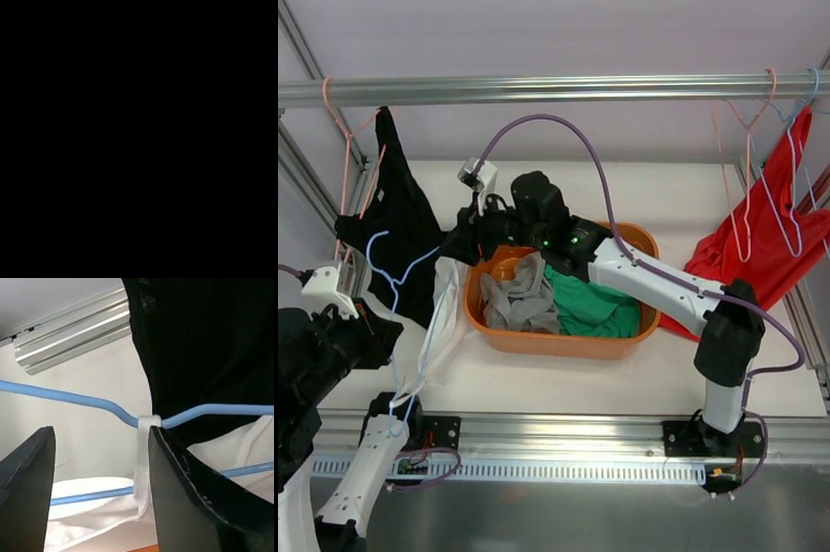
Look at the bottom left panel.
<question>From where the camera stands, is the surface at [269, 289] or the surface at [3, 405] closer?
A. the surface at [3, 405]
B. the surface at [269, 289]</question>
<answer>B</answer>
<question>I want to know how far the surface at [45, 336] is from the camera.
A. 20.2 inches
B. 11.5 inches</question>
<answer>A</answer>
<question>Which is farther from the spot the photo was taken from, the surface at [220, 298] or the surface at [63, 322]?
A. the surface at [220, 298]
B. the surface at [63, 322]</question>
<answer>B</answer>
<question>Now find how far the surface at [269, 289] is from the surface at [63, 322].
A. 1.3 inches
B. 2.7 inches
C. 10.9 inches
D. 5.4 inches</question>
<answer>C</answer>
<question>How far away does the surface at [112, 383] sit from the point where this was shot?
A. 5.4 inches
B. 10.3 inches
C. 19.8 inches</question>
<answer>C</answer>
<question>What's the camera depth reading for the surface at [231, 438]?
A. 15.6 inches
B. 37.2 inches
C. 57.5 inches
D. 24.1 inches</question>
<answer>A</answer>
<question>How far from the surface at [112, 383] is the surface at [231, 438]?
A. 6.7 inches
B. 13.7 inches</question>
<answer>A</answer>
